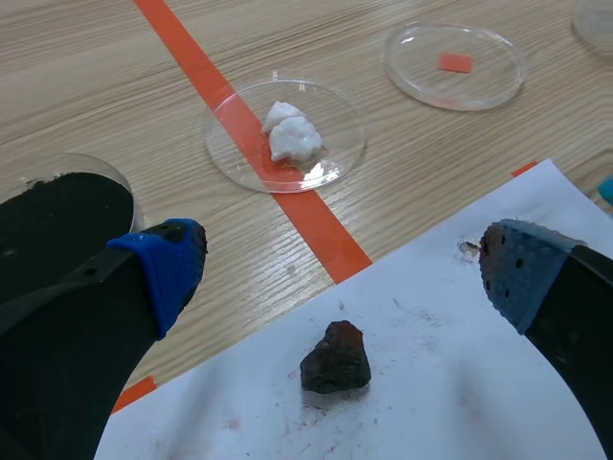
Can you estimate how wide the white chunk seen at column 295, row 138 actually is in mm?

27 mm

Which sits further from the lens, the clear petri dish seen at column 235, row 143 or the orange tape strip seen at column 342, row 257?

the clear petri dish

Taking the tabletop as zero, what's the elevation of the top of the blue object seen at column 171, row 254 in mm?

76 mm

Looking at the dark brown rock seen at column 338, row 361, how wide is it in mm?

23 mm

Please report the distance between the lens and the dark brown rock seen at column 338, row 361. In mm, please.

130 mm

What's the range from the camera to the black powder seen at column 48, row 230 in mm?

173 mm

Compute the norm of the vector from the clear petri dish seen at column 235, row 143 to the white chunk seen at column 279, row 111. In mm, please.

30 mm

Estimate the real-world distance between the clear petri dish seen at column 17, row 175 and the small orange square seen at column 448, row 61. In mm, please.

267 mm

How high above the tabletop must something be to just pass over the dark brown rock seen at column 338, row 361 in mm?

19 mm

